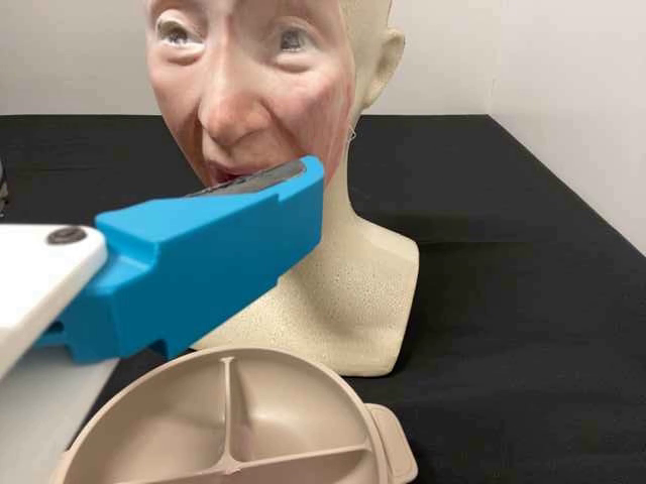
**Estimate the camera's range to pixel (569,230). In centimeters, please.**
It's 51.8 cm away.

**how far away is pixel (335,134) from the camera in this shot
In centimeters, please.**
About 23.9 cm from the camera.

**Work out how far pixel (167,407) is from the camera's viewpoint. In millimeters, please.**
298 mm, roughly.

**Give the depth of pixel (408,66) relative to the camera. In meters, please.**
I'd say 0.877 m.

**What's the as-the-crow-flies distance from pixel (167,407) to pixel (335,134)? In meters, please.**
They're about 0.215 m apart.

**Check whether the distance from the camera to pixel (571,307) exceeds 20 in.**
no

